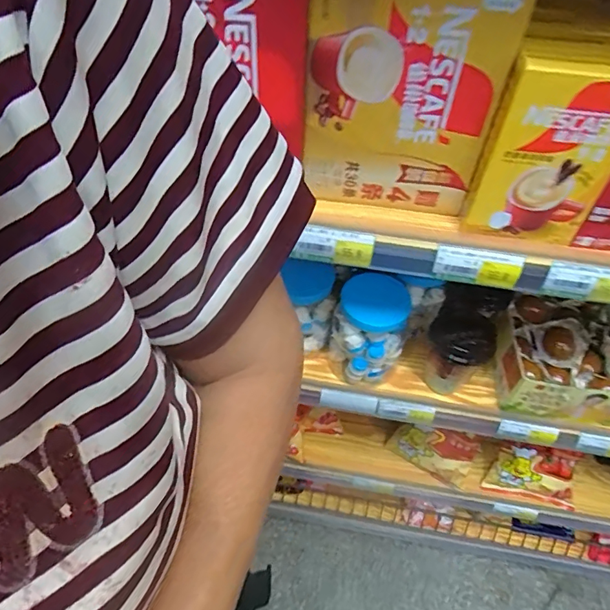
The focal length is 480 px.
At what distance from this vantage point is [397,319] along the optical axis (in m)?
0.610

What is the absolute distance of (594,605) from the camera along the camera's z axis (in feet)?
3.725

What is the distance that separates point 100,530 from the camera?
0.606ft

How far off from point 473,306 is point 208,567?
518 mm

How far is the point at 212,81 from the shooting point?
0.643ft

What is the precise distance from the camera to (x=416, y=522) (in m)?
1.104

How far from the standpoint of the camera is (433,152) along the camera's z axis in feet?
1.397

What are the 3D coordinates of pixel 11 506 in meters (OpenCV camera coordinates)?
(-0.103, 0.071, 0.169)

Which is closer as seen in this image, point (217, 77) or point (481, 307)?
point (217, 77)

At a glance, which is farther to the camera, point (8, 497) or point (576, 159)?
point (576, 159)

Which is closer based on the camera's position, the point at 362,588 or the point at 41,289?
the point at 41,289

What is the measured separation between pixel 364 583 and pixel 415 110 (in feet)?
3.639

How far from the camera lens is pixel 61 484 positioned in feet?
0.580

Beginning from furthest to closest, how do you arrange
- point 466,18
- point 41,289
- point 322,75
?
point 322,75 > point 466,18 > point 41,289

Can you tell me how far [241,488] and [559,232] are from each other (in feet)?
1.192

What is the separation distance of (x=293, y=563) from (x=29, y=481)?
1133 mm

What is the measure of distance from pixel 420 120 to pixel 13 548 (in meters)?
0.393

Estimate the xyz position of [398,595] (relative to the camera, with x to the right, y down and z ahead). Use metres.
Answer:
(0.219, 0.682, 1.131)

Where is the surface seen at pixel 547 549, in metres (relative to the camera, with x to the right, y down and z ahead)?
(0.562, 0.567, 1.115)

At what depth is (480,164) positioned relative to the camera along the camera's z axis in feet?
1.391

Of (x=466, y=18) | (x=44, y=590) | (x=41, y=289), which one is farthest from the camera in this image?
(x=466, y=18)

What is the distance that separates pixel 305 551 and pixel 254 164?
1.161 m

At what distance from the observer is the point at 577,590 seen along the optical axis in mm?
1143
